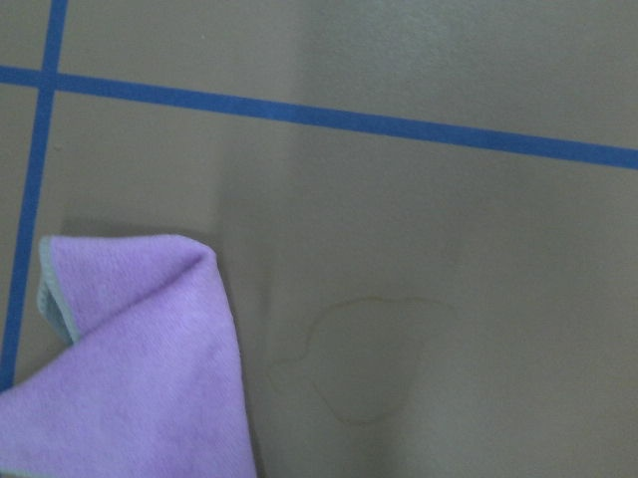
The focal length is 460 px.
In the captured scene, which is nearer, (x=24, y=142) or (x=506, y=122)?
(x=506, y=122)

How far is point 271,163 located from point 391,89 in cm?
7.6

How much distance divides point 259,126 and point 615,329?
0.217 metres

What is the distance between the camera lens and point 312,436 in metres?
0.255

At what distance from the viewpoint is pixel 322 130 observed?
0.253 meters

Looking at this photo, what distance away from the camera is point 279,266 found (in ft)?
0.839

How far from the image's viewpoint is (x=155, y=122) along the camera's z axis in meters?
0.261

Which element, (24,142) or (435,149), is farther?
(24,142)

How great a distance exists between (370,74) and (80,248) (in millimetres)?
179

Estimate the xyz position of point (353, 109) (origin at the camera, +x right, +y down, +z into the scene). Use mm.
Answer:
(18, -70, 251)

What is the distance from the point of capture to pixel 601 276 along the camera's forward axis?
24.0cm

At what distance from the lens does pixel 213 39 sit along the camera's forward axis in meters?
0.258

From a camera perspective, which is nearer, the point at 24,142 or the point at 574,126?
the point at 574,126

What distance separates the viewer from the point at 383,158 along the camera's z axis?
9.83 inches

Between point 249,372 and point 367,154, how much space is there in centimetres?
13.8

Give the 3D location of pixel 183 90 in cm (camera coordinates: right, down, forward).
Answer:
(-7.7, -8.3, 26.0)

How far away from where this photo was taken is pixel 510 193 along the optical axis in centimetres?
24.3

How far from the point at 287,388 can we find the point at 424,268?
10.1 centimetres

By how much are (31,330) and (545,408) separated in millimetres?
292

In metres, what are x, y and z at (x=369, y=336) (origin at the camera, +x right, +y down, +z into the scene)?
(0.027, 0.054, 0.251)

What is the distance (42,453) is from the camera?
9.41 inches
